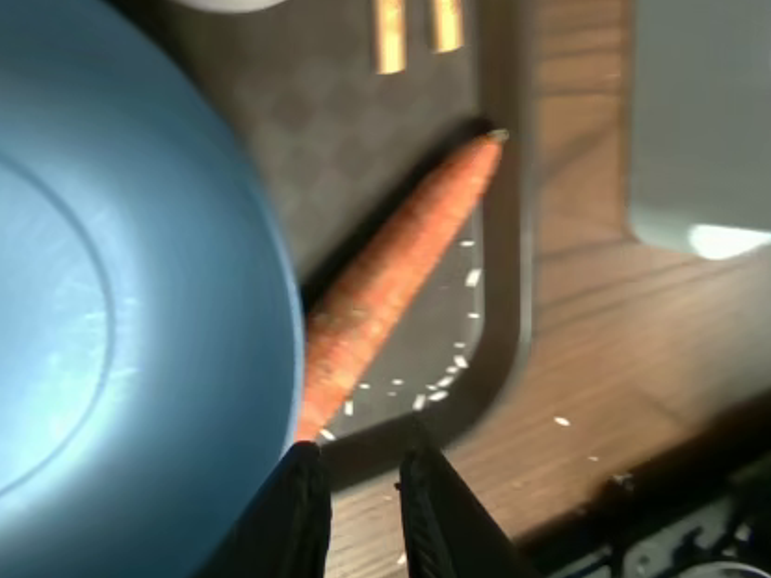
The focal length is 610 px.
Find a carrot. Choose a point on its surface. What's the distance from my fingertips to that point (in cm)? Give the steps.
Where the fingertips would meet: pixel (351, 475), depth: about 9.5 cm
Carrot: pixel (355, 316), depth: about 18.7 cm
Ahead = object depth - fingertip depth = 18.7 - 9.5 = 9.2 cm
Right of the fingertips: about 0.0 cm
Down from the fingertips: about -1.7 cm
Straight-line distance = sqrt(ahead^2 + right^2 + down^2) = sqrt(9.2^2 + 0.0^2 + (-1.7)^2) = 9.4 cm
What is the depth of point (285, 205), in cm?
19.1
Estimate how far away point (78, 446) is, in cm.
17.9
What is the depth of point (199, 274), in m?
0.165
